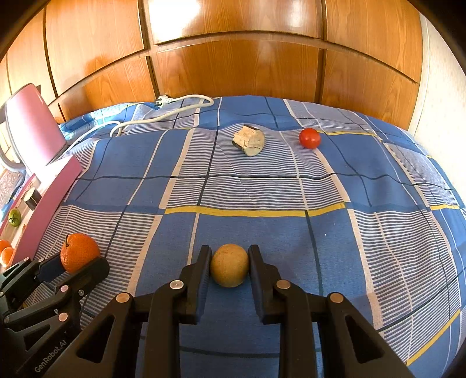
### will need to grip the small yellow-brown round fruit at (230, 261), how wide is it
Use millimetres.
Somewhere near 23 millimetres.

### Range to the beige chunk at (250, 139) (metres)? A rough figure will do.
It's about 0.19 metres away.

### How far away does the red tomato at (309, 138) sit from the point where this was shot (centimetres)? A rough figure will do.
Roughly 19 centimetres from the viewpoint.

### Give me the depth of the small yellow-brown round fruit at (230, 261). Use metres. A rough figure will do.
Maybe 0.10 metres.

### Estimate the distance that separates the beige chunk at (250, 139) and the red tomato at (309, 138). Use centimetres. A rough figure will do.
Around 8 centimetres.

